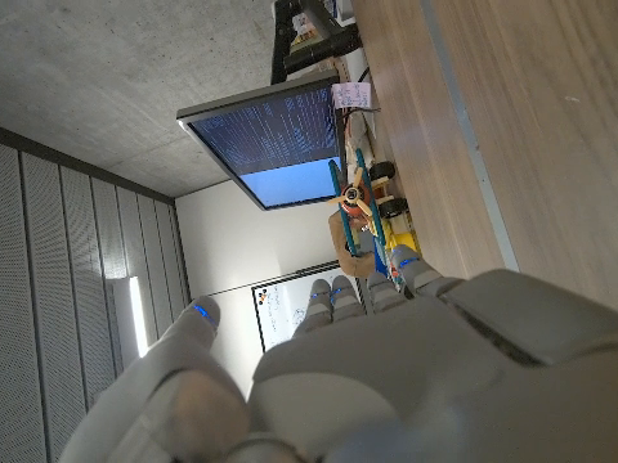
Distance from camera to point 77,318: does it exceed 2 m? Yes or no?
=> No
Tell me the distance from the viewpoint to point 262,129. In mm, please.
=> 706 mm
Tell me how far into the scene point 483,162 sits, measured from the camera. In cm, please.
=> 25.1 cm
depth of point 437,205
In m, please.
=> 0.378 m
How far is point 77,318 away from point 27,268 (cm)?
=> 32.0 cm
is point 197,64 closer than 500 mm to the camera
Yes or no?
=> No
